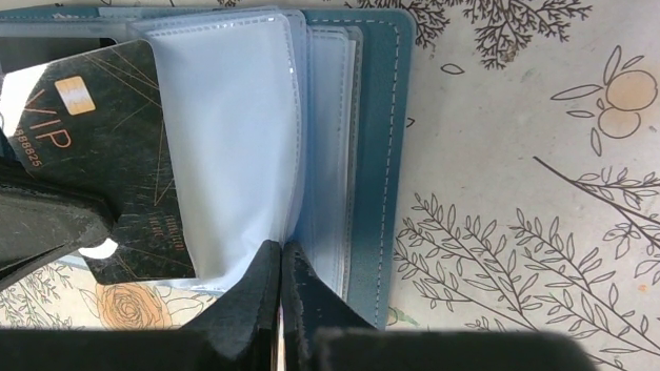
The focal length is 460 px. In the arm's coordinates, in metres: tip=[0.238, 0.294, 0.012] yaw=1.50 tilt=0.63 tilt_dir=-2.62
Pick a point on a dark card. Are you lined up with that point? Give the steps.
Dark card: pixel (80, 104)
Spot straight below the gripper: (291, 239)
Gap right in the picture ≈ -0.059 m
Gap up in the picture ≈ 0.047 m
Picture right, in the arm's axes = (cos(yaw), sin(yaw)) = (cos(1.50), sin(1.50)) = (0.071, 0.997)
Picture up, in the arm's axes = (-sin(yaw), cos(yaw)) = (-0.997, 0.071)
Move = gap right × picture right + gap up × picture up = -0.059 × (0.071, 0.997) + 0.047 × (-0.997, 0.071) = (-0.051, -0.055) m
New position = tip + move = (0.238, 0.294) + (-0.051, -0.055) = (0.187, 0.239) m
Length of the move = √((-0.051)² + (-0.055)²) = 0.075 m
Lined up (within 0.02 m)? 0.075 ≥ 0.02, so no
